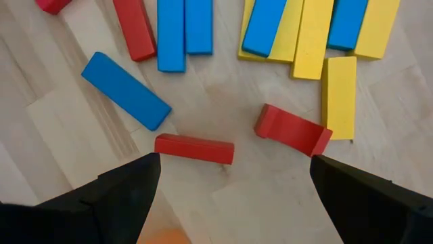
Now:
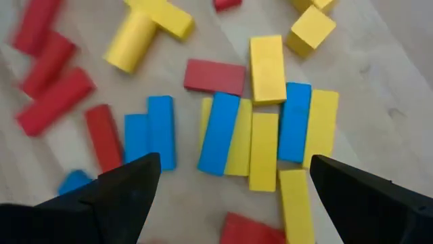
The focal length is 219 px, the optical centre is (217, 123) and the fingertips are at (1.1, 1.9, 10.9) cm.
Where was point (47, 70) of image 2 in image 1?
out of view
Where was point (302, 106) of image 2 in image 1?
out of view
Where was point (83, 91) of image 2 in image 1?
out of view
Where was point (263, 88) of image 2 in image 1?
out of view
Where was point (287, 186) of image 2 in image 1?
[333, 75]
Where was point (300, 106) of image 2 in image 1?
out of view
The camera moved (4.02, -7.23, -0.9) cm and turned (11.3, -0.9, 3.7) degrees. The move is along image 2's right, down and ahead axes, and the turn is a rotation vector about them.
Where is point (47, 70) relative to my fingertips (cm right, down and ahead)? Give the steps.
Same point in image 1: out of view, so can't triangulate
Depth by eye ≈ 24.3 cm
Right of the camera ≈ -19.2 cm
Down from the camera ≈ -5.9 cm
Offset = (right, down, depth) - fingertips = (-19.2, -5.9, 24.3) - (1.1, 1.9, 10.9) = (-20.3, -7.8, 13.4) cm
If I closed now, would that point be between the fingertips? no
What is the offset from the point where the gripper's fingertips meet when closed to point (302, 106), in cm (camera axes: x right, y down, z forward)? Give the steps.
Same point in image 1: out of view, so can't triangulate
Depth by eye ≈ 21.1 cm
Right of the camera = (x - centre x) * depth / focal length = (302 - 217) * 21.1 / 219 = 8.2 cm
Down from the camera = (y - centre y) * depth / focal length = (106 - 123) * 21.1 / 219 = -1.6 cm
Offset = (right, down, depth) - fingertips = (8.2, -1.6, 21.1) - (1.1, 1.9, 10.9) = (7.1, -3.5, 10.2) cm
If I closed now, would that point be between the fingertips? no
